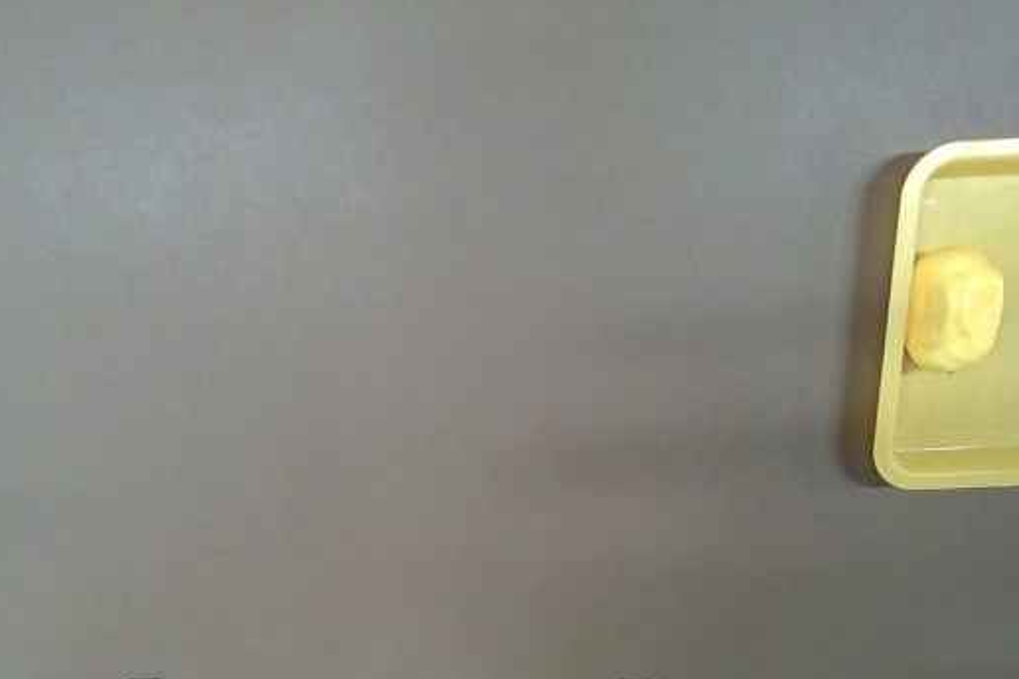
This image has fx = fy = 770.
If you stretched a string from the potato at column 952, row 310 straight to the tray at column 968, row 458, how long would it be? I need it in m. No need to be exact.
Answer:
0.13 meters.
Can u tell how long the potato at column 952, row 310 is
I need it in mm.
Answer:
91 millimeters.
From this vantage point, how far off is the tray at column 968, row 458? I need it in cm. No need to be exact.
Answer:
61 centimeters.
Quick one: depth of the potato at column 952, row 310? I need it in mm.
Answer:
552 millimeters.
